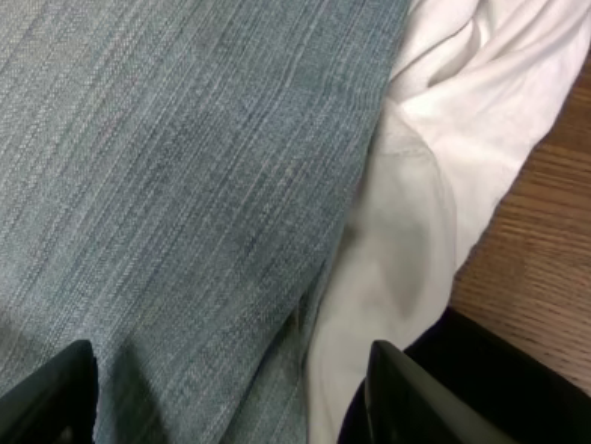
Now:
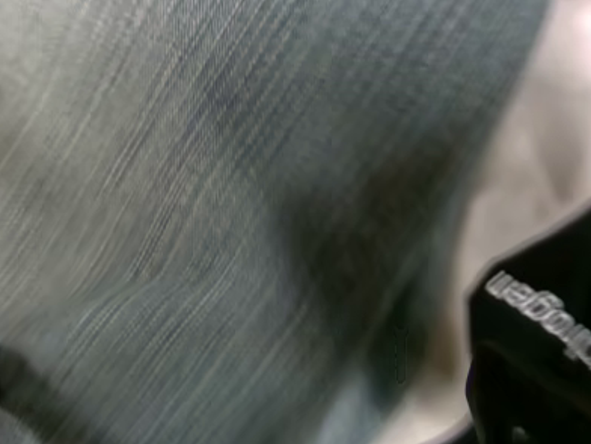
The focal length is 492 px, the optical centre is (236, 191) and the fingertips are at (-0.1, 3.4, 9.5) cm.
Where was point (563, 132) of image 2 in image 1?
[404, 262]
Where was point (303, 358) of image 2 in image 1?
out of view
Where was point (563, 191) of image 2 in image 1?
[405, 310]
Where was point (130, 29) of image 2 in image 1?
[25, 189]
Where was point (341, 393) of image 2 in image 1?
out of view
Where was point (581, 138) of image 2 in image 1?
[418, 268]
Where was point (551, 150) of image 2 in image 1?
[395, 277]
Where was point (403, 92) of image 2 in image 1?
[248, 233]
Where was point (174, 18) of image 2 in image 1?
[60, 181]
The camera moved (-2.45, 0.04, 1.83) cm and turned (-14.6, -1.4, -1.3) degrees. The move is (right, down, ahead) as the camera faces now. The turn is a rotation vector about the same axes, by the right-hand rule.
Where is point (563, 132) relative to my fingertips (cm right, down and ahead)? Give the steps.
Match in image 1: (404, 262)
Lens distortion: small
Without the rotation = (404, 262) rotated by (14.6, 1.4, 1.3) degrees = (416, 140)
Shift in x = 416 - 563 = -147 px
Pixels from centre = 416 - 236 = 180 px
Depth = (focal length * move right - pixels from centre * move ahead) / shift = (492 * (-2.45) - 180 * 1.83) / (-147) = (-1205.4 - 329.4) / (-147) = -1534.8 / (-147) = 10.4 cm
Right of the camera = (x - centre x) * depth / focal length = (563 - 236) * 10.4 / 492 = 6.9 cm
Down from the camera = (y - centre y) * depth / focal length = (132 - 191) * 10.4 / 492 = -1.2 cm
From the fingertips = (right, down, depth) - fingertips = (6.9, -1.2, 10.4) - (-0.1, 3.4, 9.5) = (7.0, -4.6, 0.9) cm
Between the fingers? no
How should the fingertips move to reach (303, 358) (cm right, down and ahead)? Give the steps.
Match in image 1: out of view, so can't triangulate
Estimated depth ~ 9.9 cm
Right of the camera = (x - centre x) * depth / focal length = (303 - 236) * 9.9 / 492 = 1.3 cm
Down from the camera = (y - centre y) * depth / focal length = (358 - 191) * 9.9 / 492 = 3.4 cm
From the fingertips = (right, down, depth) - fingertips = (1.3, 3.4, 9.9) - (-0.1, 3.4, 9.5) = (1.4, 0.0, 0.4) cm
Between the fingers? yes
